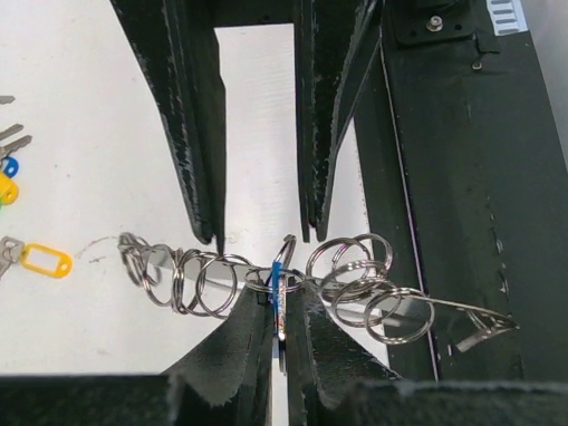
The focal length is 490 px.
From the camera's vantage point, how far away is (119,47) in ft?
1.55

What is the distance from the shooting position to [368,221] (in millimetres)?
401

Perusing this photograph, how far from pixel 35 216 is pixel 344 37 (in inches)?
15.62

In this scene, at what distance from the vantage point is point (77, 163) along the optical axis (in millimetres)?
444

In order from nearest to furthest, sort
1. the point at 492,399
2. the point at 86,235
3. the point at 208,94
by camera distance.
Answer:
the point at 492,399, the point at 208,94, the point at 86,235

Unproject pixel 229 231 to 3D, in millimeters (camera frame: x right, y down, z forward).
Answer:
(-46, 16, 411)

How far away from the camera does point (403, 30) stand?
0.44 m

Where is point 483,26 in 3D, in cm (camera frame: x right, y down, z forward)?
(17.9, -16.8, 43.6)

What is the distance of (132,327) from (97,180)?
13.7cm

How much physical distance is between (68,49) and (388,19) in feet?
1.01

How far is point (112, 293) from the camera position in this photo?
406mm

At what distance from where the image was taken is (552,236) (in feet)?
1.24

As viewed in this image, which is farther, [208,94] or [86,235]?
[86,235]

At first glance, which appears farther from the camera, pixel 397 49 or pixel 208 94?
pixel 397 49

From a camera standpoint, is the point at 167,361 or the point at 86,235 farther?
the point at 86,235

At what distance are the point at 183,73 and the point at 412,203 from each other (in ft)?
1.01

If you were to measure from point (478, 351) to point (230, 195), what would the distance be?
0.774ft

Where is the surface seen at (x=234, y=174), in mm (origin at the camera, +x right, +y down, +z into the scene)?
(-43, -33, 424)

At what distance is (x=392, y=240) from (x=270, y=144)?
0.13 m

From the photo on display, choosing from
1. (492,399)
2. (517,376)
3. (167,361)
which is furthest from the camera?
(167,361)

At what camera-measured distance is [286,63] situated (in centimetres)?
45.1

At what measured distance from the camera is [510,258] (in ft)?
1.24

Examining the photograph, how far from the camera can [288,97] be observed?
44.0 cm
